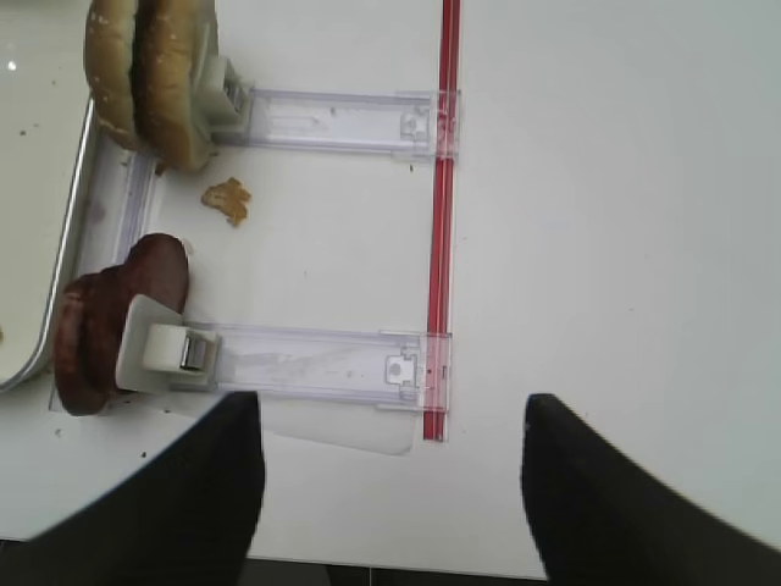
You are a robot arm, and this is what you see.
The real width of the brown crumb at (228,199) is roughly 2.4 cm.
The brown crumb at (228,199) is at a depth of 31.8 cm.
